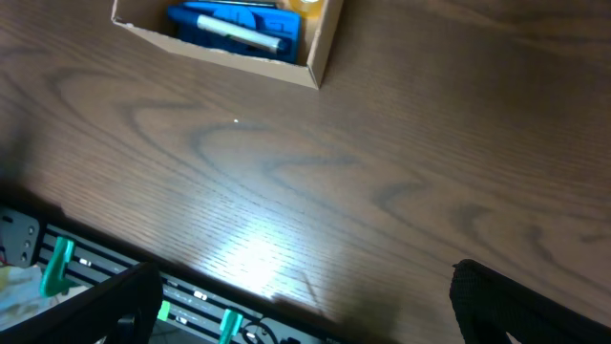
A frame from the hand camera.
please estimate depth for pixel 367,17
[A] 0.490 m
[B] 0.247 m
[C] 0.348 m
Answer: C
please estimate depth for pixel 217,72
[A] 0.372 m
[B] 0.662 m
[C] 2.091 m
[D] 1.177 m
Answer: A
please estimate depth for pixel 386,204
[A] 0.194 m
[B] 0.056 m
[C] 0.360 m
[D] 0.105 m
Answer: C
